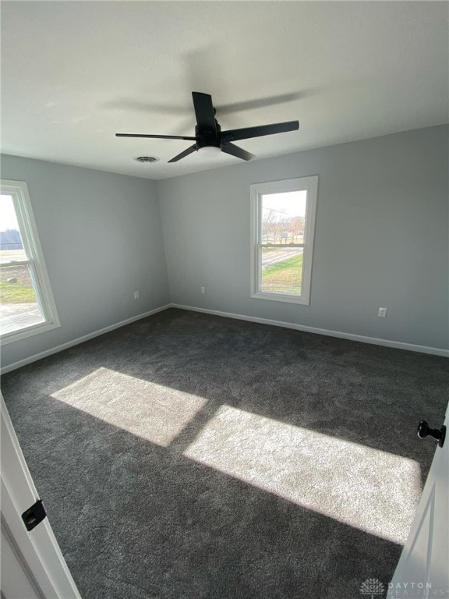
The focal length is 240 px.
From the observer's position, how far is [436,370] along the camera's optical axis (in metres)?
2.50

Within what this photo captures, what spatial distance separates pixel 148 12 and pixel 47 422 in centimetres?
280

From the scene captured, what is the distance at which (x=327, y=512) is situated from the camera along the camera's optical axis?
133cm

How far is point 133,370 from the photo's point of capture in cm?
276

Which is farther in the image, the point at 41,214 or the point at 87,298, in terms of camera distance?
the point at 87,298

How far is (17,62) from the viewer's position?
129cm

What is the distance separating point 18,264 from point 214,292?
2.72 m

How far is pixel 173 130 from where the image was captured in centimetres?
225

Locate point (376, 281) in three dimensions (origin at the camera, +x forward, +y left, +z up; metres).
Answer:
(2.92, -1.87, 0.22)

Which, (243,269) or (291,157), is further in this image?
(243,269)

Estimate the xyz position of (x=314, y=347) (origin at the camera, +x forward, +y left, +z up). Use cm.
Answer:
(308, -117, -62)

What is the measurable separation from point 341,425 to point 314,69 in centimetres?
249

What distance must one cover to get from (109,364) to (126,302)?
4.71 feet

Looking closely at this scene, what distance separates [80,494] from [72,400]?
1.03m

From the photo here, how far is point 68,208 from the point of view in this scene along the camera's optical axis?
10.4ft

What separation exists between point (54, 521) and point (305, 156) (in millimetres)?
3977

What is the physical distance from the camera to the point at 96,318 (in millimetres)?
3674

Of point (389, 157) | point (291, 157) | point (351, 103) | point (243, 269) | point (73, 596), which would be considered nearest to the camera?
point (73, 596)

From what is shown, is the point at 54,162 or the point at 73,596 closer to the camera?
the point at 73,596

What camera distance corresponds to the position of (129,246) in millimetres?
4004

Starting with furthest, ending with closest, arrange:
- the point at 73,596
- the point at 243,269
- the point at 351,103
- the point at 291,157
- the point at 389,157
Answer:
the point at 243,269, the point at 291,157, the point at 389,157, the point at 351,103, the point at 73,596

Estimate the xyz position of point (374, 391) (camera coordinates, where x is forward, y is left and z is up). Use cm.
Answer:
(227, -143, -87)

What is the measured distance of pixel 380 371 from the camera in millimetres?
2541
